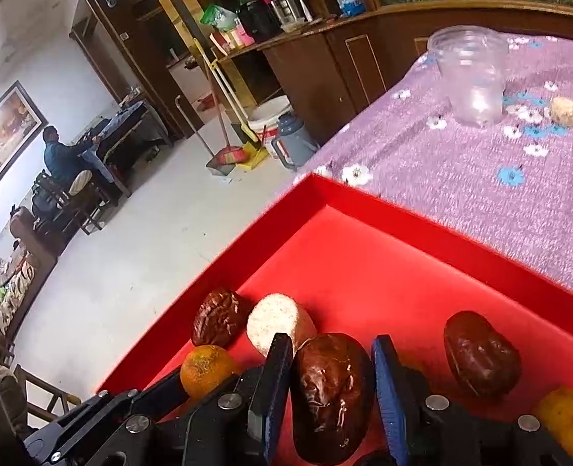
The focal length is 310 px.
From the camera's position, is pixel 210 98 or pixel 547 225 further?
pixel 210 98

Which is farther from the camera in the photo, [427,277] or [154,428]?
[427,277]

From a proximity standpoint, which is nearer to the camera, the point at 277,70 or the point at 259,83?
the point at 277,70

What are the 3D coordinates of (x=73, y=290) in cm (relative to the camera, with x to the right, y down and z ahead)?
(-206.6, 48.2, 241.9)

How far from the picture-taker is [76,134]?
3617 mm

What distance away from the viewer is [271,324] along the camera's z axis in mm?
156

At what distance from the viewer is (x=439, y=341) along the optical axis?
0.456 feet

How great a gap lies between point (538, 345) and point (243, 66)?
2062mm

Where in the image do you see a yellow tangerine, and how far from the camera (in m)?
(568, 419), 0.064 m

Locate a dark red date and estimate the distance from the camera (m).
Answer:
(331, 396), 0.091 m

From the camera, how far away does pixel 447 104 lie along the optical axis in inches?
10.87

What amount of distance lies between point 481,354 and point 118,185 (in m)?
3.61

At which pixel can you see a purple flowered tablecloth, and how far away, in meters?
(560, 196), 0.154 meters

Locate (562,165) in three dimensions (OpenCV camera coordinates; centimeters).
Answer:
(21.5, -6.2, 16.9)

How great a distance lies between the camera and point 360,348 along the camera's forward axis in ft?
0.35

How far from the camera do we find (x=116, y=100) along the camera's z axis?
387.3 centimetres

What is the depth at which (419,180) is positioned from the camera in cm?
22.9

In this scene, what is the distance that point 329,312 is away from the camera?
18.1 centimetres

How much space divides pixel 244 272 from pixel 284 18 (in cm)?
161.7

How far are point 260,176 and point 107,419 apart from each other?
1878mm
